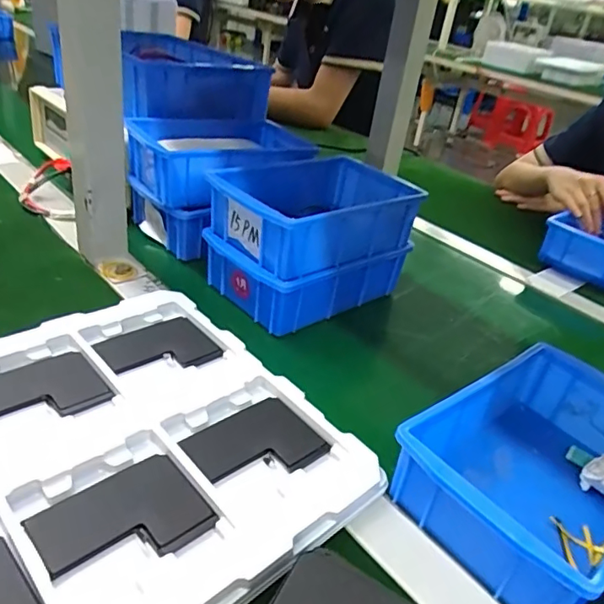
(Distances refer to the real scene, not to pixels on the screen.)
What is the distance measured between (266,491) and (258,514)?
20 mm

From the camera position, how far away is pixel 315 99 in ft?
3.823

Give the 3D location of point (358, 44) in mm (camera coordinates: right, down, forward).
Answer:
(132, -598, 1237)

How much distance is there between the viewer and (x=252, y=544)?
310 millimetres

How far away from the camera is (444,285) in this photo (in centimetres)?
65.3

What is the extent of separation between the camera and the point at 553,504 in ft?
1.263

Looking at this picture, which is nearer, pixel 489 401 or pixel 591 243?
pixel 489 401

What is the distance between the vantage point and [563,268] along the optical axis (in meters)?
0.738

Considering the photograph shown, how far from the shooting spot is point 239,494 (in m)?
0.342

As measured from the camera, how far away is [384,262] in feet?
1.880

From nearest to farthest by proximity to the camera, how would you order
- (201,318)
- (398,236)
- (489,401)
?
(489,401), (201,318), (398,236)

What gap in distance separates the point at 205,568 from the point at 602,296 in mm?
634

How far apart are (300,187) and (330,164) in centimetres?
4.4

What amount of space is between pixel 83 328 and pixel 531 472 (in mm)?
381

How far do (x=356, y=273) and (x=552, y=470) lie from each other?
25.0 cm

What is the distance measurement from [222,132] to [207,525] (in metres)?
0.514

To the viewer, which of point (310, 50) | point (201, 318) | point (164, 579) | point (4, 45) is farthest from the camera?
point (4, 45)

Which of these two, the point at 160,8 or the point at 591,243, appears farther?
the point at 160,8

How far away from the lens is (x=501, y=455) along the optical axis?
41.4 cm

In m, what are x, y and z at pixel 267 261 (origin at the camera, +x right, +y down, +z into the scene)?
(-0.032, -0.038, 0.498)

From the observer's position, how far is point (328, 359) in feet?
1.897

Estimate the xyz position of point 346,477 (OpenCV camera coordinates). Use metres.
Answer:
(0.030, 0.119, 0.361)

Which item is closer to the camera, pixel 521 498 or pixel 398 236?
pixel 521 498
